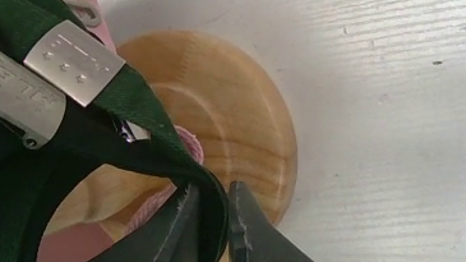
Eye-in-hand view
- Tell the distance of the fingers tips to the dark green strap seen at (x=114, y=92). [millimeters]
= 41
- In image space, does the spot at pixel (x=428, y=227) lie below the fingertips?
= yes
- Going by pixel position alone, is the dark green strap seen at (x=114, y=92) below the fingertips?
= no
